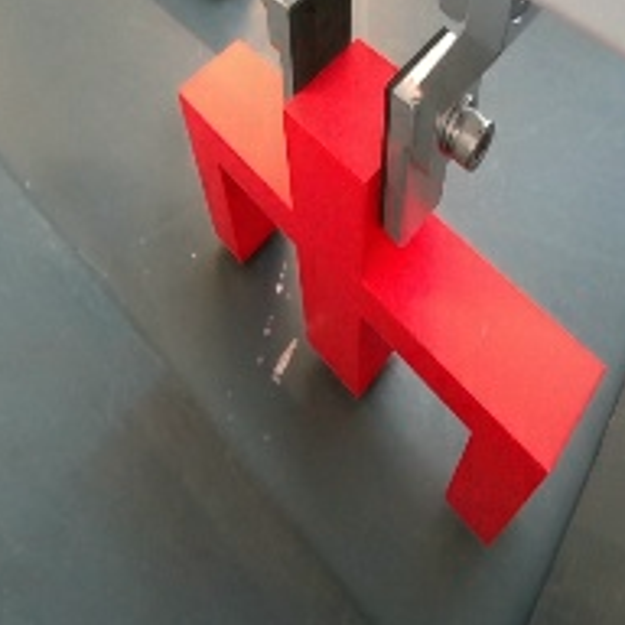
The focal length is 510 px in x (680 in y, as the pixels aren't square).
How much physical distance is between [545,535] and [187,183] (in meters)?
0.203

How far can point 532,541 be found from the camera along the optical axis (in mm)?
196

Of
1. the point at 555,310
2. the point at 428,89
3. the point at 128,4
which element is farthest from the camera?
the point at 128,4

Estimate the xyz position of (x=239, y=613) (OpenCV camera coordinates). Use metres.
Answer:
(-0.021, 0.067, 0.154)

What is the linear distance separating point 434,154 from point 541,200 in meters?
0.160

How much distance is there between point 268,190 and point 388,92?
71 millimetres

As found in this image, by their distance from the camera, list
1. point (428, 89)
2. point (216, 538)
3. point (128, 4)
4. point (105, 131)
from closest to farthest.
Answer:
point (428, 89) → point (216, 538) → point (105, 131) → point (128, 4)

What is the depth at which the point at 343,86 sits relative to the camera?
0.142 metres

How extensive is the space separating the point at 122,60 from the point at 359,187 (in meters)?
0.224

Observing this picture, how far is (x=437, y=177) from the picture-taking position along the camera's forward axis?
0.451 feet

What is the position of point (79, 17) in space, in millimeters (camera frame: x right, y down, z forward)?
(-144, -137, 310)

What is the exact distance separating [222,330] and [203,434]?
0.044 m

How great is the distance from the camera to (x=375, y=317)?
0.161m

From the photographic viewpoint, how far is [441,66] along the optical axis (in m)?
0.109

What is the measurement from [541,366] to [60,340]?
0.547ft

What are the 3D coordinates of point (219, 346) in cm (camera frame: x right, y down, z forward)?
(-4.1, 1.1, 22.8)

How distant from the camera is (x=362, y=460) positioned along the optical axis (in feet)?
0.685

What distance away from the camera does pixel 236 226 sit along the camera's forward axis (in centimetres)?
22.8

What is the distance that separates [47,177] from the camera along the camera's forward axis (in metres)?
0.264

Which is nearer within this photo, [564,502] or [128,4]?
[564,502]

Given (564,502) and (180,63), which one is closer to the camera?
(564,502)

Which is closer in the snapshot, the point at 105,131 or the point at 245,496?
the point at 245,496

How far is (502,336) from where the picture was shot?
0.484 ft
